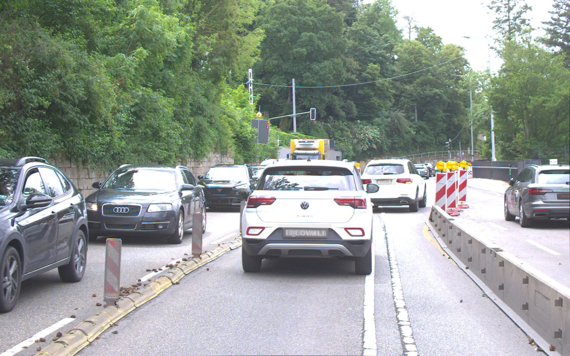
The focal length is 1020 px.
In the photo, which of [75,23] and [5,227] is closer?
[5,227]

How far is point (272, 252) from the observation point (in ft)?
41.9

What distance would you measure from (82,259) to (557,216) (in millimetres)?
13217

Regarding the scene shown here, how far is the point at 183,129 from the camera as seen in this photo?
39132 millimetres

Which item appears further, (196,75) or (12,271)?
(196,75)

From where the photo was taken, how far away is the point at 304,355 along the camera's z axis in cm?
822

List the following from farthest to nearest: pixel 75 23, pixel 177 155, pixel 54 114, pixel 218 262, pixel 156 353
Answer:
pixel 177 155, pixel 75 23, pixel 54 114, pixel 218 262, pixel 156 353

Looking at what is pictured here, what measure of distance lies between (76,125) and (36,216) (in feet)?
47.3

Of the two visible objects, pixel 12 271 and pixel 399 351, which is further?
pixel 12 271

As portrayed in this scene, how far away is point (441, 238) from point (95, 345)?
12983 millimetres

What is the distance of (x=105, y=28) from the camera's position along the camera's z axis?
100 ft

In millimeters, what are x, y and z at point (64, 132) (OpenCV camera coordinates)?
(-5274, -1007, 24530)

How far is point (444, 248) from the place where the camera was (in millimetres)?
18125

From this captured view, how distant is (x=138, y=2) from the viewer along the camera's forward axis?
1500 inches

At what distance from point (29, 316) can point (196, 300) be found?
79.7 inches

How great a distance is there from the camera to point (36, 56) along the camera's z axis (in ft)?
76.6

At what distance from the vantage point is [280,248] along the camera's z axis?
41.8 feet

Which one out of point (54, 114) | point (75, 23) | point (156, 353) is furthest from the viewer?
point (75, 23)

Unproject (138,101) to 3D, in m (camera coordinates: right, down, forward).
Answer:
(-4.21, -2.11, 29.66)

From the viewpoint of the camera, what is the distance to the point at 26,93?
22875mm

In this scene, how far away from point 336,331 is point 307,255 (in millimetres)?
3512

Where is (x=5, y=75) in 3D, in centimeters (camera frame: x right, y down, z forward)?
(-606, -214, 2220)

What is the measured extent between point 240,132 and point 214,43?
8279 millimetres
